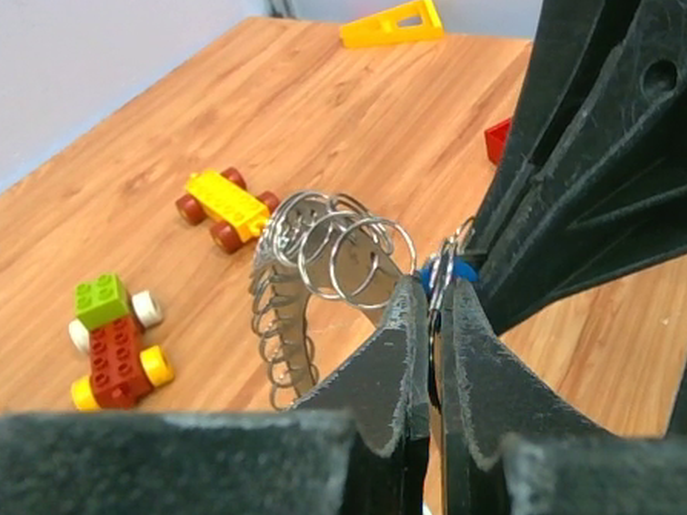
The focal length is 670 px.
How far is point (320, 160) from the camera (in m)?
0.66
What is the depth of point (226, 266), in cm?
56.0
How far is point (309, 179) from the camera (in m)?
0.64
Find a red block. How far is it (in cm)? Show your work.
Position in the image: (122, 385)
Opposite edges: (90, 368), (139, 359)
Span in pixels = √((139 − 90)² + (368 − 359)²) = 50 px
Physical span ≈ 3.3 cm
Depth = focal length × physical span / span in pixels = 670 × 3.3 / 50 = 44.2 cm
